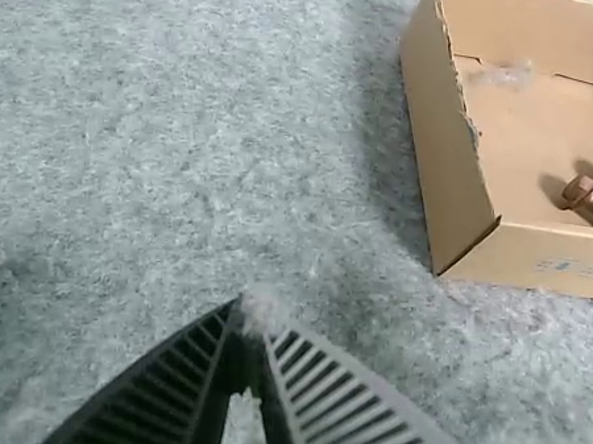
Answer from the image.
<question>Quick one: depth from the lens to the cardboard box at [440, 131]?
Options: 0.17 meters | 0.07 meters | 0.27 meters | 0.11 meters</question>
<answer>0.27 meters</answer>
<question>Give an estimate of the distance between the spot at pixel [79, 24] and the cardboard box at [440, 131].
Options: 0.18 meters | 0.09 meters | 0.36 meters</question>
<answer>0.18 meters</answer>
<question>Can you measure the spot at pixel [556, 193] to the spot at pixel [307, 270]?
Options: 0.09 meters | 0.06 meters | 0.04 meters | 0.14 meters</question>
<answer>0.14 meters</answer>
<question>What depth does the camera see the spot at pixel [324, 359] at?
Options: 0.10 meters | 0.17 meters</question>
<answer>0.10 meters</answer>
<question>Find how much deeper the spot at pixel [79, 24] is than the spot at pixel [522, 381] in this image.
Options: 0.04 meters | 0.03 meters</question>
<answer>0.04 meters</answer>
